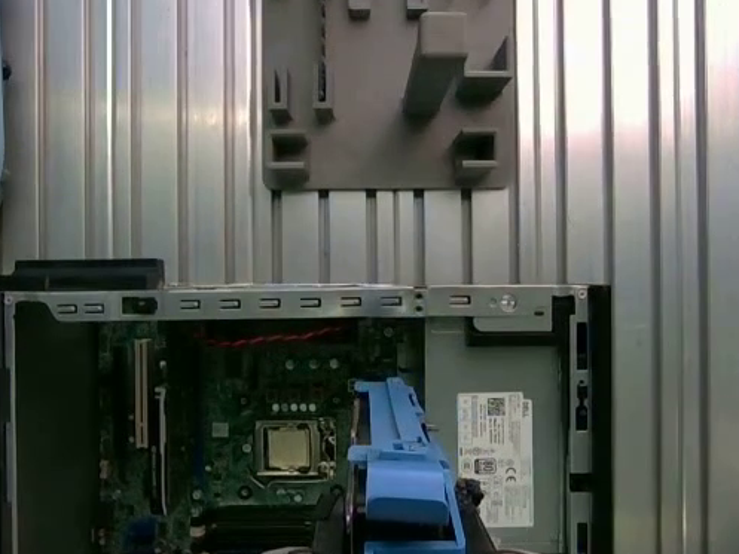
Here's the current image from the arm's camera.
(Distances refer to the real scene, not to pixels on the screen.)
Distance of the spot at pixel <427, 67> relative to the spot at pixel <732, 536>?
Answer:
45.7 cm
From where this photo was taken, how far away is the spot at pixel <491, 232>?
Answer:
49.1 cm
The spot at pixel <732, 536> — depth?
Answer:
49.1 cm
Checking: how far is the spot at pixel <559, 112> from my camera right now?
Answer:
49.5 cm
Next: the spot at pixel <583, 471> or the spot at pixel <301, 225>, which is closer to the camera?
Answer:
The spot at pixel <583, 471>
